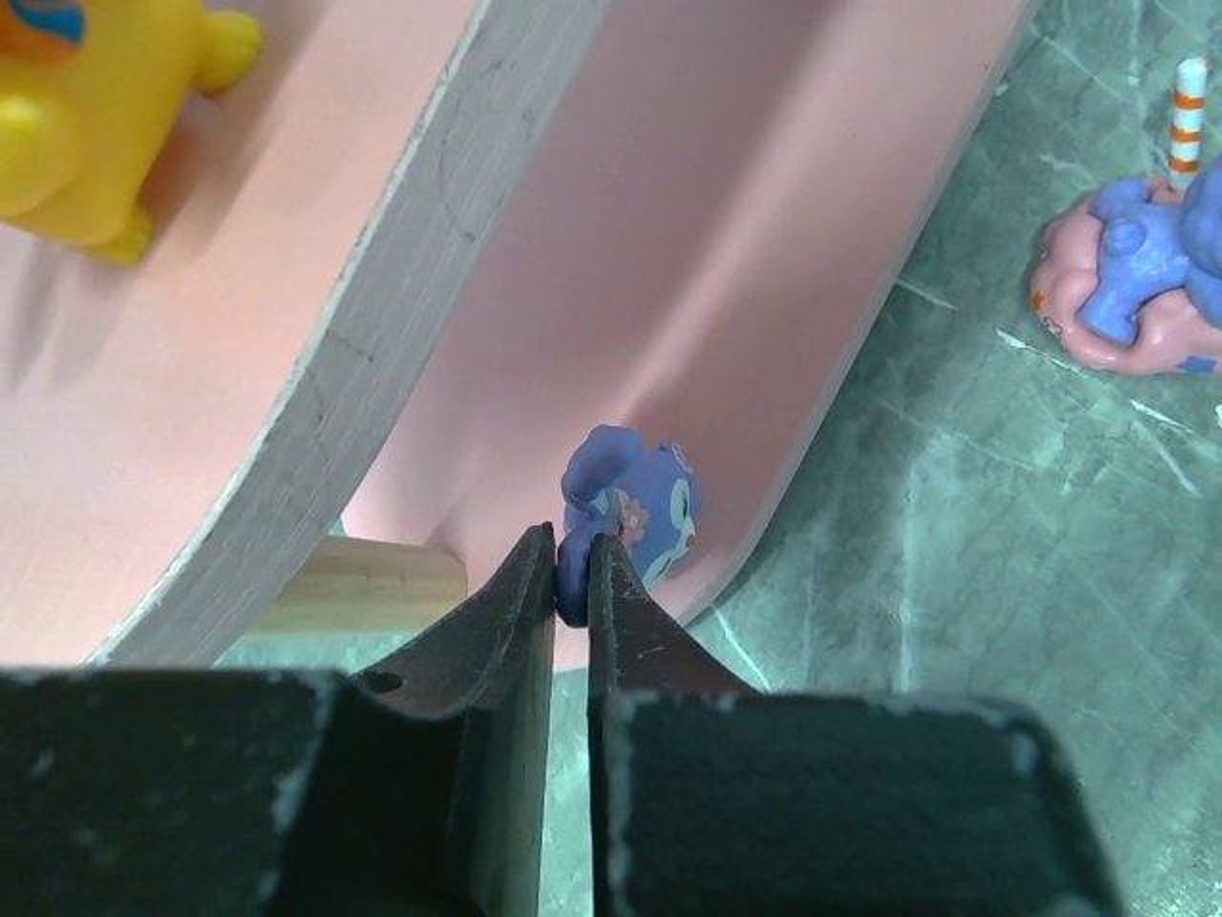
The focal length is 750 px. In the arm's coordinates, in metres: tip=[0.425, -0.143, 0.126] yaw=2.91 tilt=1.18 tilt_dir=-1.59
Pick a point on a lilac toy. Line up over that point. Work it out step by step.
Lilac toy: pixel (640, 507)
Spot straight below the gripper: (578, 552)
Error right in the image ≈ 0.004 m
Error up in the image ≈ 0.012 m
Image right, in the arm's axes = (cos(yaw), sin(yaw)) = (cos(2.91), sin(2.91)) = (-0.973, 0.230)
Image up, in the arm's axes = (-sin(yaw), cos(yaw)) = (-0.230, -0.973)
Move = error right · image right + error up · image up = 0.004 · (-0.973, 0.230) + 0.012 · (-0.230, -0.973) = (-0.007, -0.011) m
Goal = tip + move = (0.425, -0.143) + (-0.007, -0.011) = (0.418, -0.154) m
Distance to move = √((-0.007)² + (-0.011)²) = 0.013 m
Lined up before moving (within 0.02 m)? 0.013 < 0.02, so yes
